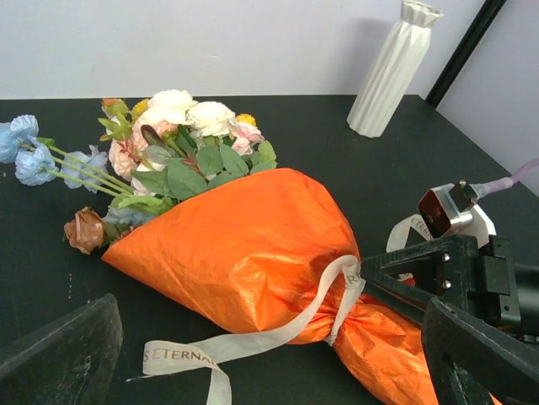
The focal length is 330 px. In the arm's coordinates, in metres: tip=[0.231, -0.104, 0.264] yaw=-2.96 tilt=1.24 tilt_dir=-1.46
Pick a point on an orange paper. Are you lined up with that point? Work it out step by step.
Orange paper: at (242, 252)
Spot straight below the gripper: below the picture
Offset right in the picture ≈ 0.005 m
Offset up in the picture ≈ 0.148 m
Picture right, in the arm's axes = (cos(yaw), sin(yaw)) = (cos(-2.96), sin(-2.96)) = (-0.984, -0.181)
Picture up, in the arm's axes = (-sin(yaw), cos(yaw)) = (0.181, -0.984)
Move = offset right * picture right + offset up * picture up = 0.005 * (-0.984, -0.181) + 0.148 * (0.181, -0.984) = (0.022, -0.147) m
Goal = tip + move = (0.231, -0.104) + (0.022, -0.147) = (0.253, -0.251) m
Length of the move = sqrt(0.022^2 + (-0.147)^2) = 0.149 m
Lined up (within 0.02 m)? 0.149 >= 0.02, so no
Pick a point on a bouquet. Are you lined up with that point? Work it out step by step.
Bouquet: at (191, 162)
Spot straight below the gripper: below the picture
Offset right in the picture ≈ -0.062 m
Offset up in the picture ≈ 0.249 m
Picture right, in the arm's axes = (cos(yaw), sin(yaw)) = (cos(-2.96), sin(-2.96)) = (-0.984, -0.181)
Picture up, in the arm's axes = (-sin(yaw), cos(yaw)) = (0.181, -0.984)
Move = offset right * picture right + offset up * picture up = -0.062 * (-0.984, -0.181) + 0.249 * (0.181, -0.984) = (0.106, -0.234) m
Goal = tip + move = (0.231, -0.104) + (0.106, -0.234) = (0.337, -0.338) m
Length of the move = sqrt(0.106^2 + (-0.234)^2) = 0.257 m
Lined up (within 0.02 m)? 0.257 >= 0.02, so no
